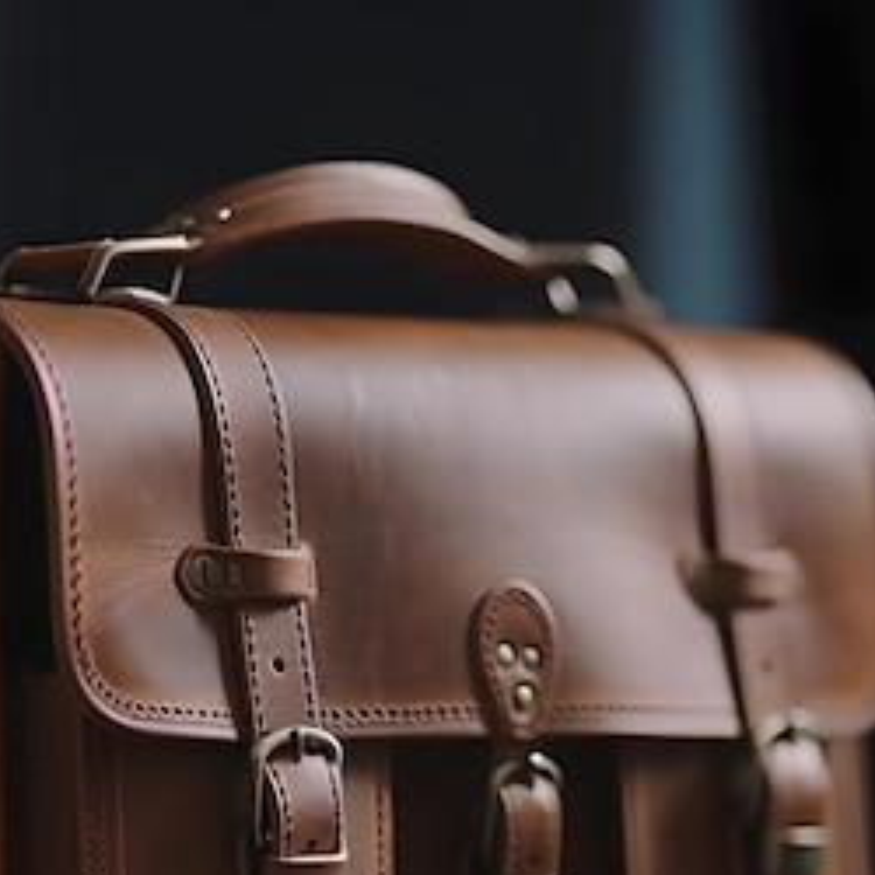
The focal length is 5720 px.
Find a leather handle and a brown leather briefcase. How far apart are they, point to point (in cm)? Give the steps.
Leather handle: at (341, 218), depth ≈ 198.8 cm
Brown leather briefcase: at (292, 764), depth ≈ 185.5 cm
Difference across the image ≈ 18.9 cm
Depth difference = 198.8 − 185.5 = 13.3 cm
Distance = √(difference across the image² + depth difference²) = √(18.9² + 13.3²) = 23.1 cm
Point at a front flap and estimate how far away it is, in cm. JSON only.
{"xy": [439, 509], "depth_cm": 193.2}
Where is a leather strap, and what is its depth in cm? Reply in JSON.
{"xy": [278, 736], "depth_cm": 185.4}
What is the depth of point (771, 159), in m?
2.548
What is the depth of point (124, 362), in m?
1.850
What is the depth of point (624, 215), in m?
2.453
